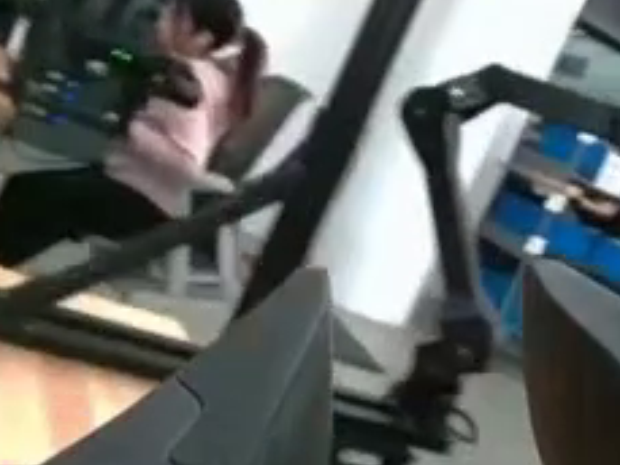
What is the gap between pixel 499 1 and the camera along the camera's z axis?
5192mm

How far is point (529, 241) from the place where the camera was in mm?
6166

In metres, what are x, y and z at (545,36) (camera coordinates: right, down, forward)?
(1.446, -1.205, 5.226)

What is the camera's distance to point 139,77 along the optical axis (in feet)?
7.10

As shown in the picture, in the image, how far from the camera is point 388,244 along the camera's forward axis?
17.786ft

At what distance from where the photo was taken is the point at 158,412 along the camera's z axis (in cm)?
7.0

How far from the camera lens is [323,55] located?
5.16m

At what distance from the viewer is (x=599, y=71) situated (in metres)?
6.30

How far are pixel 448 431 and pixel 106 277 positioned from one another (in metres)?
0.44

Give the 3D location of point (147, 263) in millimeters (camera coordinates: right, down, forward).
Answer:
(-147, 27, 816)

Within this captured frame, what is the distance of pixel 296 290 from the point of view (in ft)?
0.32

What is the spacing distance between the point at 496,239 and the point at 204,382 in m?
6.24

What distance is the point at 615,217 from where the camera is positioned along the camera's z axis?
6.26 meters

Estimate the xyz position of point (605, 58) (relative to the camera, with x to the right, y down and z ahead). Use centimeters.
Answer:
(219.1, -129.6, 630.5)
